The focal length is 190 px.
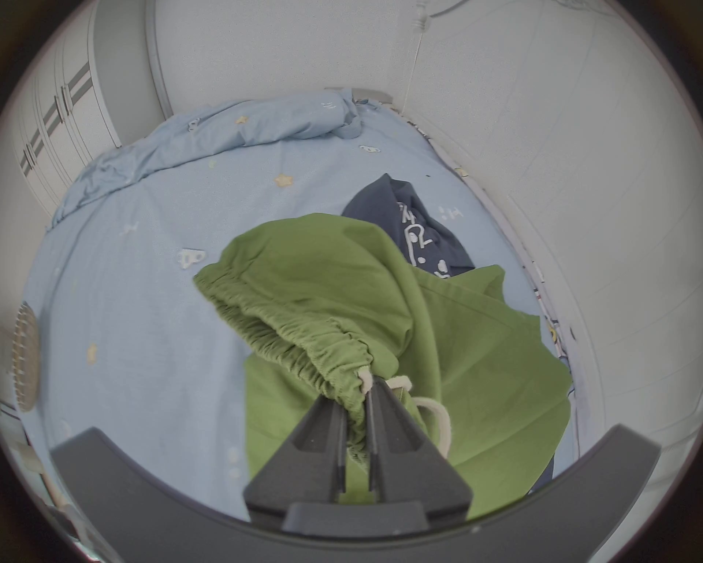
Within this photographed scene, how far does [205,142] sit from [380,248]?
54.4 centimetres

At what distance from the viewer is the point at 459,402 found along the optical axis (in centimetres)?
13.9

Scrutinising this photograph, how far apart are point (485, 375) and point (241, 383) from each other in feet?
0.772

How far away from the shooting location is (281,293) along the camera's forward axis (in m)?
0.122

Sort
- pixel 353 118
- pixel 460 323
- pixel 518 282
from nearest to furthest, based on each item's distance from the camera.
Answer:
pixel 460 323 → pixel 518 282 → pixel 353 118

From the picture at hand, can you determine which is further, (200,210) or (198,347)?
(200,210)

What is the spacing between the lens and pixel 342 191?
29.5cm

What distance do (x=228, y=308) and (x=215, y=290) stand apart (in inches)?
0.70

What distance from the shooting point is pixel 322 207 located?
271 millimetres

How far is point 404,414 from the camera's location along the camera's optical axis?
6.1 centimetres

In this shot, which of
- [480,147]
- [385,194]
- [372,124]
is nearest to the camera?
[385,194]

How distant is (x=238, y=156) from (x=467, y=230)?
50.3 centimetres

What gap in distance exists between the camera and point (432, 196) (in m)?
0.317

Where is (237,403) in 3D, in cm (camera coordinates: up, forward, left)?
(-11.4, 14.3, 10.6)

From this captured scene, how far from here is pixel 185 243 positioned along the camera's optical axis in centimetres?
22.1

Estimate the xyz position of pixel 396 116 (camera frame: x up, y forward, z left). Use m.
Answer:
(0.611, 0.553, -0.169)

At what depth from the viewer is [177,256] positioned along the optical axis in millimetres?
209

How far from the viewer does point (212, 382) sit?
0.484 ft

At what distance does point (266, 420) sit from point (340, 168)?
391mm

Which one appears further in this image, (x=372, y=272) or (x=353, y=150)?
(x=353, y=150)

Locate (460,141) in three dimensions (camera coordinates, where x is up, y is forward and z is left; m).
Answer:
(0.385, 0.401, -0.303)

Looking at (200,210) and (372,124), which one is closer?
(200,210)
